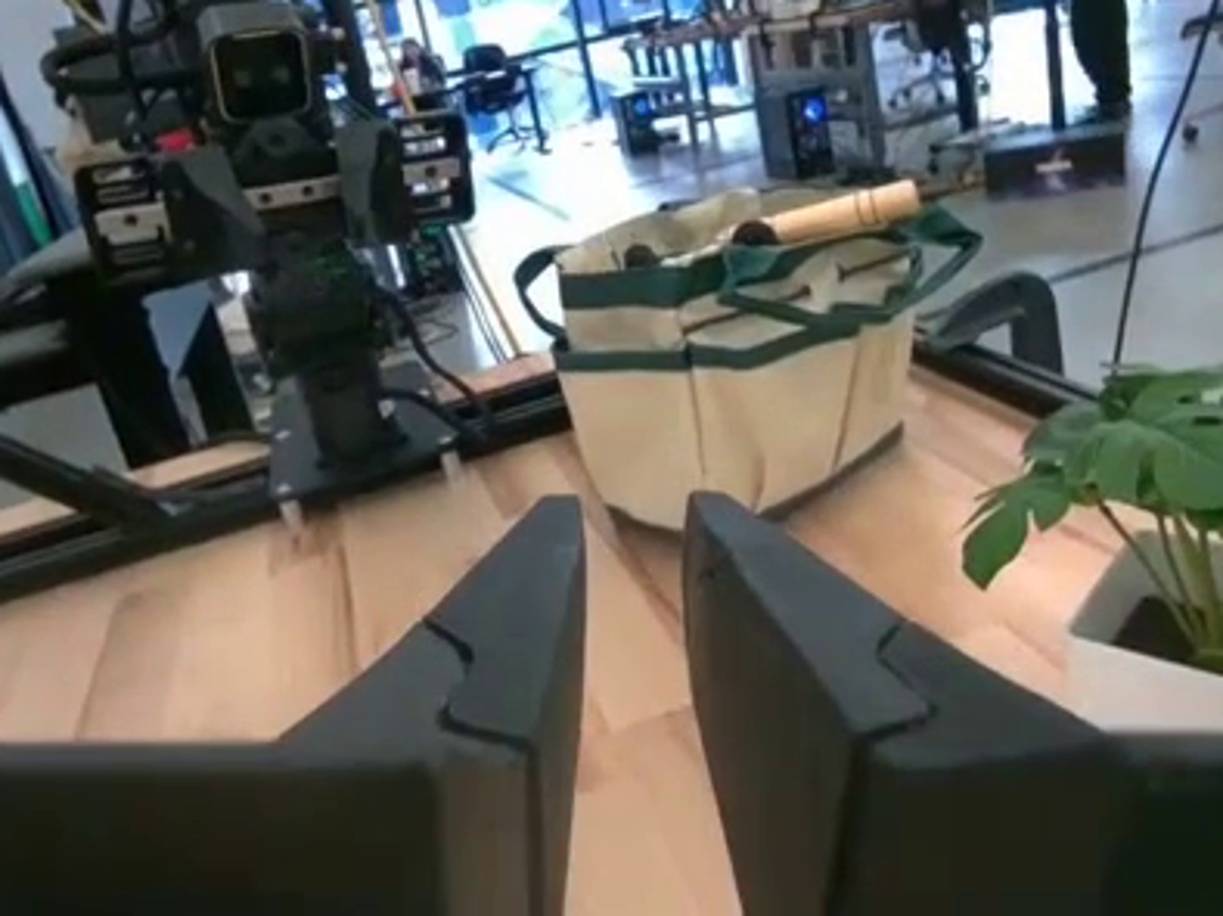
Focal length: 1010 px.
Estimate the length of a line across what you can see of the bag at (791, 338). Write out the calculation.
Real span ≈ 19.2 cm
Endpoints: (569, 410), (930, 294)
Span in the image = √((930 - 569)² + (410 - 294)²) = 379 px
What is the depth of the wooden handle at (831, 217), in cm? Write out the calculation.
Real span ≈ 7.4 cm
Endpoints: (776, 232), (918, 196)
Span in the image = √((918 - 776)² + (232 - 196)²) = 146 px
Distance = focal length × real span / span in the image = 1010 × 7.4 / 146 = 51.2 cm
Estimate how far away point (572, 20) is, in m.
5.283
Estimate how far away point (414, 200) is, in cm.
50.5
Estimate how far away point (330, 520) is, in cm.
63.9
